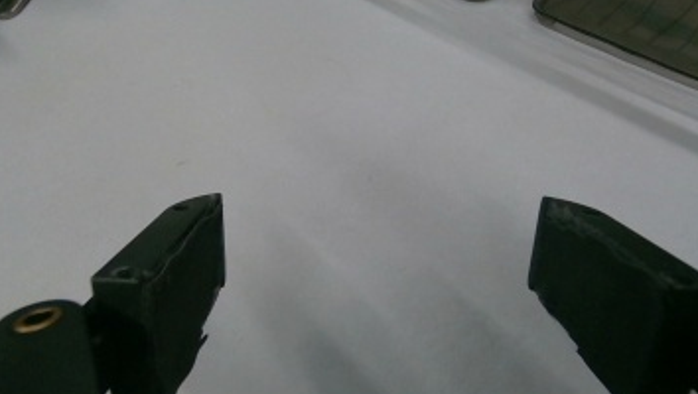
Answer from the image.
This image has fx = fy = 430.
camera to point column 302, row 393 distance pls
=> 11.0 cm
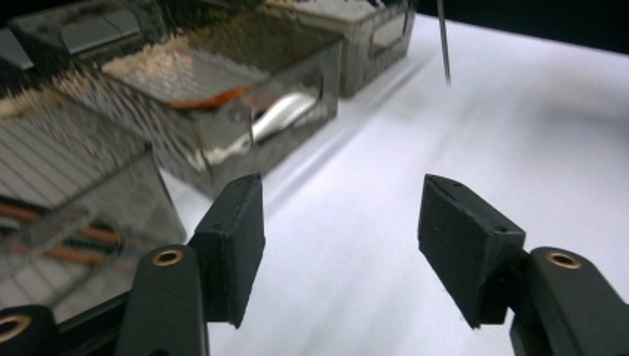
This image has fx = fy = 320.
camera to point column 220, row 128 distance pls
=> 18.9 cm
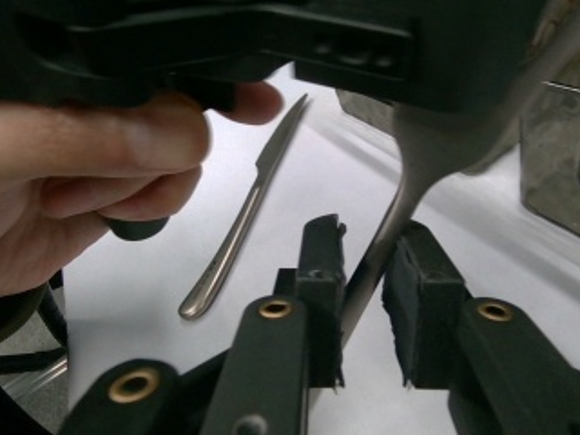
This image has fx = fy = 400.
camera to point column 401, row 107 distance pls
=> 7.8 cm
